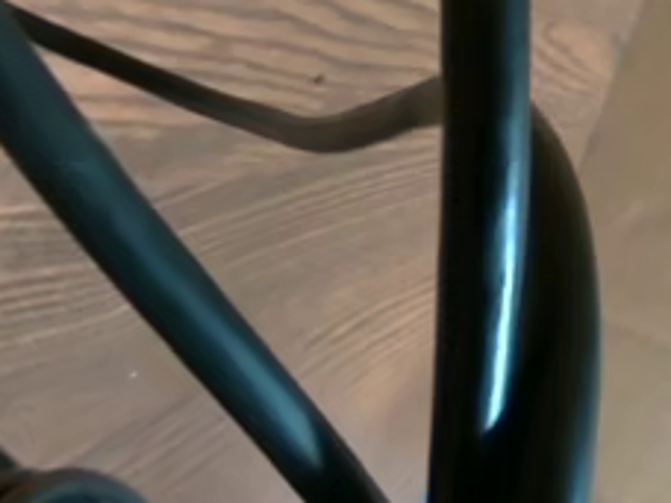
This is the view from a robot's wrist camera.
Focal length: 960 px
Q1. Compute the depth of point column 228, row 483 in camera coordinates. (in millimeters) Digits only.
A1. 446

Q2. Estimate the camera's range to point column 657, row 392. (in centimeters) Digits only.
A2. 87.5

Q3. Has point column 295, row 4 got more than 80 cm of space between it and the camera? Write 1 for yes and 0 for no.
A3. 0

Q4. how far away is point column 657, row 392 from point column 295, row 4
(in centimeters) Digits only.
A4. 66.6

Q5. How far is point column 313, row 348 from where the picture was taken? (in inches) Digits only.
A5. 18.5

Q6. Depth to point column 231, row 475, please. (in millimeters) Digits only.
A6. 445

